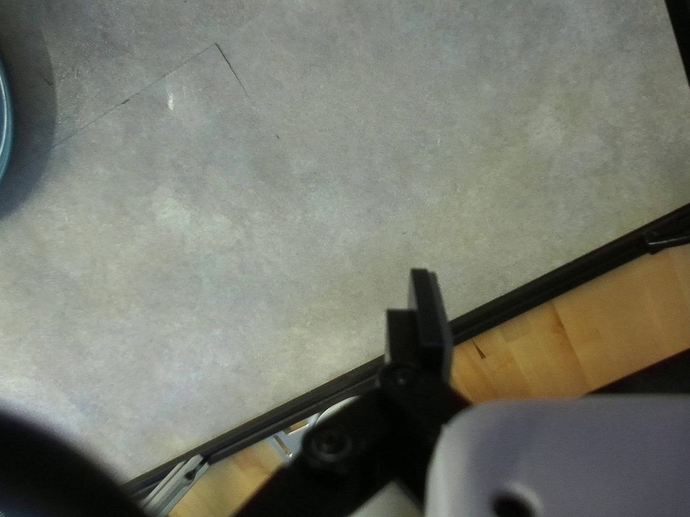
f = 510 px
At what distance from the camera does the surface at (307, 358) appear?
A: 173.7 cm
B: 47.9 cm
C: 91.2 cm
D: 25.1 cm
B
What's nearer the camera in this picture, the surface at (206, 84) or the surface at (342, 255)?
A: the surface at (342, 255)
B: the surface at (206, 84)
B
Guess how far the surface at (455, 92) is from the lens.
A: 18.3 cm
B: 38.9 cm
B
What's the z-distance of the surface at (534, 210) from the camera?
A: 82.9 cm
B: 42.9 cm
B
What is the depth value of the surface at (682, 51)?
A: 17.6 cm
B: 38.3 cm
B
